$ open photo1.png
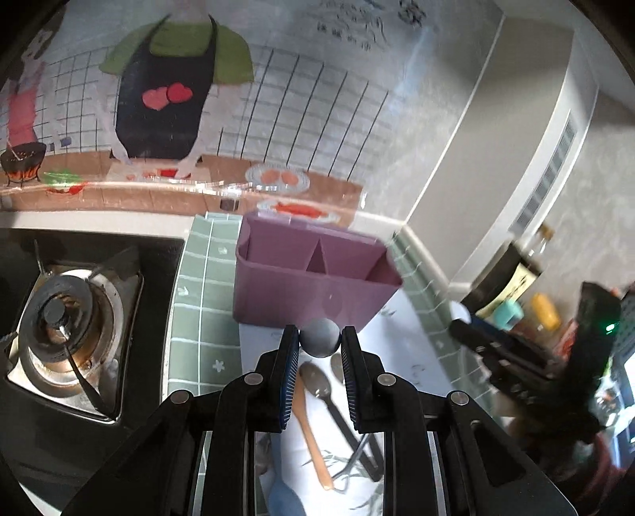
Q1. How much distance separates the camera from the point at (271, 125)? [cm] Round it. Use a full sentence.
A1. The point at (271, 125) sits 34 cm from the camera.

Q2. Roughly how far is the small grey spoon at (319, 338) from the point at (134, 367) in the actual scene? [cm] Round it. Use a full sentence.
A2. The estimated distance from the point at (134, 367) to the small grey spoon at (319, 338) is 21 cm.

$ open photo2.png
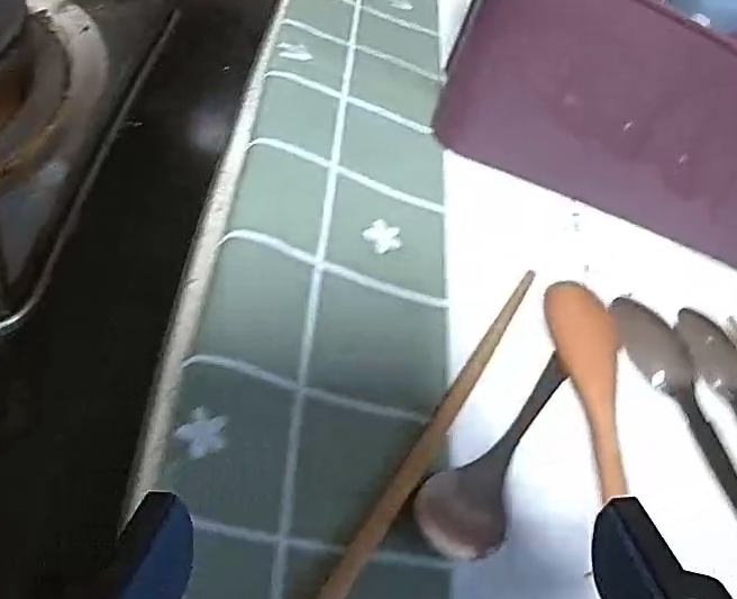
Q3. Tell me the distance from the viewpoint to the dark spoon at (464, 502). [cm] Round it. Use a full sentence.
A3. The image puts the dark spoon at (464, 502) at a depth of 20 cm.

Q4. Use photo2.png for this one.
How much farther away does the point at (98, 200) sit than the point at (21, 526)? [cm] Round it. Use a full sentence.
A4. From the viewpoint, the point at (98, 200) is farther than the point at (21, 526) by approximately 7 cm.

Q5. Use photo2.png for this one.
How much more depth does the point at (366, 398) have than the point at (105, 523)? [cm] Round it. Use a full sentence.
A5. Subtracting the depth of the point at (105, 523) from that of the point at (366, 398) gives 5 cm.

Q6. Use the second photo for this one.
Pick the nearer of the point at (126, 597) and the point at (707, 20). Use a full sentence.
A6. Between the point at (707, 20) and the point at (126, 597), the nearer to the camera turns out to be the point at (126, 597).

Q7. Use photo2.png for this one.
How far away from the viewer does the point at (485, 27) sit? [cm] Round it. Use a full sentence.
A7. The point at (485, 27) has a depth from the camera of 25 cm.

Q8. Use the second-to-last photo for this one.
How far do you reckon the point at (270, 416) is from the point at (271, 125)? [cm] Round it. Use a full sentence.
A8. Taking depth into account, the point at (270, 416) and the point at (271, 125) are 39 cm apart.

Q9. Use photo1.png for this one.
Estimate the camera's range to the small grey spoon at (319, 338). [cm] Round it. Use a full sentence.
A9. The depth of the small grey spoon at (319, 338) is 12 cm.

